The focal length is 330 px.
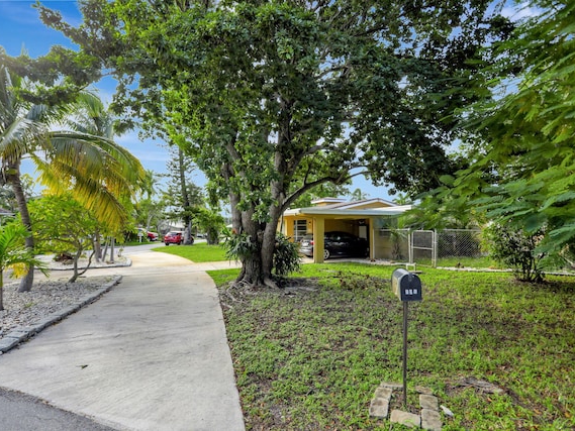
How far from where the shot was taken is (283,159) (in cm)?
811

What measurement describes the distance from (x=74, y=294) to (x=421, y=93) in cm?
870

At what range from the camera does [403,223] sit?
5.07m

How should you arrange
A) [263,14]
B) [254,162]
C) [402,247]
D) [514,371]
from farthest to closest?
[402,247]
[254,162]
[263,14]
[514,371]

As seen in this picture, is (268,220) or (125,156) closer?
(268,220)

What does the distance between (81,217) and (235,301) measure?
490 centimetres

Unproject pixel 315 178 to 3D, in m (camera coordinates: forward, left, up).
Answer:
(10.44, -0.90, 1.18)

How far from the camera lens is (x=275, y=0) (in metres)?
5.87

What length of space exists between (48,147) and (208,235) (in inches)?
897

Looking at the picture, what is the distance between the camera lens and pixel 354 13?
7494mm

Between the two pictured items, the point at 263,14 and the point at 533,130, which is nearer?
the point at 533,130

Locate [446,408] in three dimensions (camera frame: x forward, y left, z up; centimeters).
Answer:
(292, -141, -172)

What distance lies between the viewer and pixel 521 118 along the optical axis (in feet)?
12.8

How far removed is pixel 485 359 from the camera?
391 cm

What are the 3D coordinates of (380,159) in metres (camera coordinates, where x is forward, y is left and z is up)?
(7.37, -2.08, 1.24)

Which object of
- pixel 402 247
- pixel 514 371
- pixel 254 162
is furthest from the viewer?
pixel 402 247

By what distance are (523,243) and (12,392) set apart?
10.2 metres

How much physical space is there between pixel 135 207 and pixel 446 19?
1132cm

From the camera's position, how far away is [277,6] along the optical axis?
5.38 metres

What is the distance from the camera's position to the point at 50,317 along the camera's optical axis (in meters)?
5.82

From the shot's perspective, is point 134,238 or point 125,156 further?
point 134,238

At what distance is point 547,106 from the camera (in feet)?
11.0

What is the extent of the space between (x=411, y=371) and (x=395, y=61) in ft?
17.3
